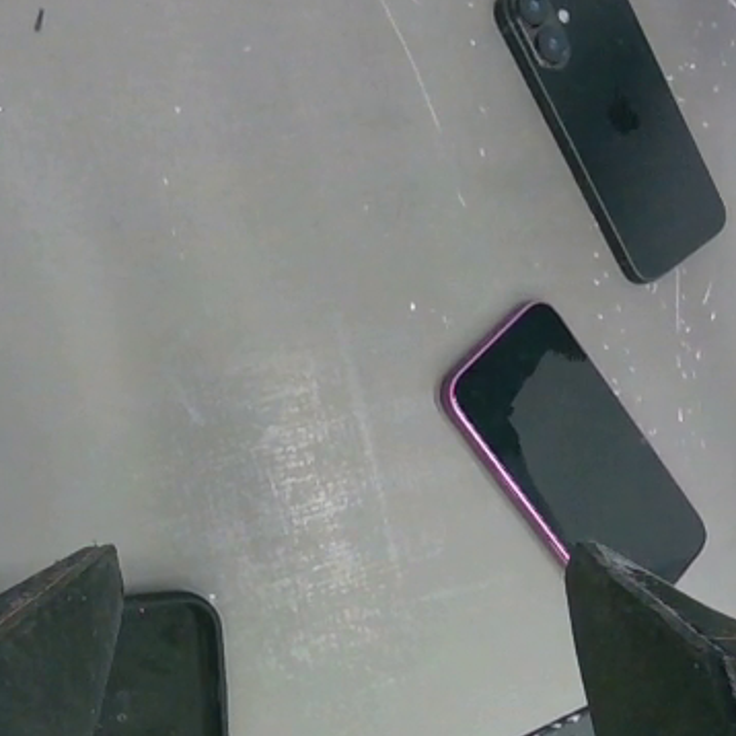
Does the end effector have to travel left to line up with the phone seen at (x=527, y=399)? No
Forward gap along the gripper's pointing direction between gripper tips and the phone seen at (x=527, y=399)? 16.3 cm
